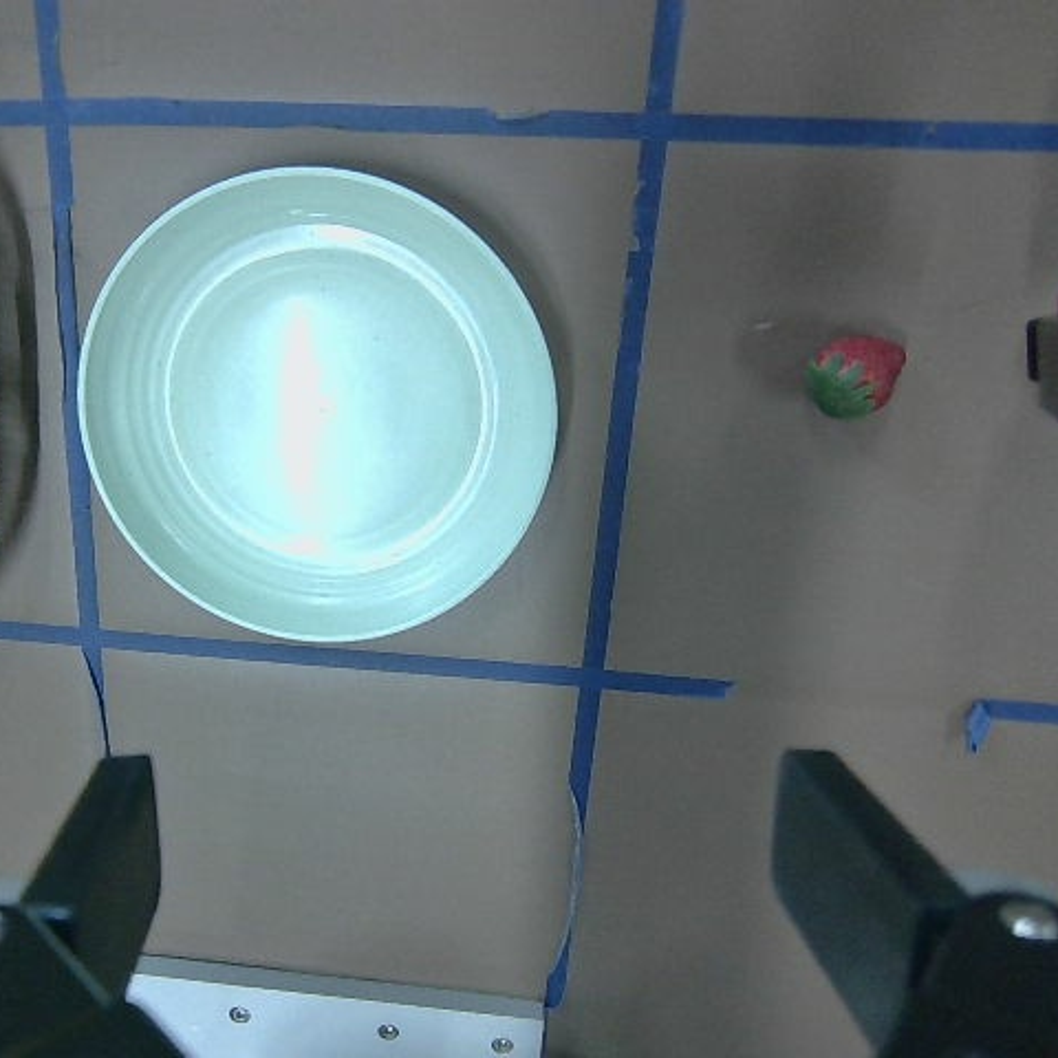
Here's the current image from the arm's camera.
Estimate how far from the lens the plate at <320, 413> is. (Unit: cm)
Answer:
About 44 cm
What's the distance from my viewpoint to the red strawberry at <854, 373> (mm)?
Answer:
About 386 mm
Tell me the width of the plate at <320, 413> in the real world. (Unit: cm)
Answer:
About 20 cm
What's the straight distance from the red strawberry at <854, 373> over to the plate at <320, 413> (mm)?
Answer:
About 210 mm
